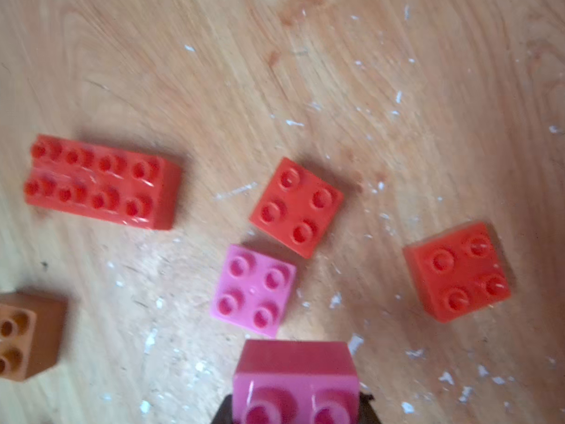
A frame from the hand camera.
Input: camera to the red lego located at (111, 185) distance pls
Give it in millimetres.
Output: 144 millimetres.
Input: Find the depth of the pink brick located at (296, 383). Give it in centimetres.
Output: 8 centimetres.
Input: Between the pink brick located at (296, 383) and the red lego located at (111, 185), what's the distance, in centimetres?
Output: 12 centimetres.
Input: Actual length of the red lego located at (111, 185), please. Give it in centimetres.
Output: 7 centimetres.
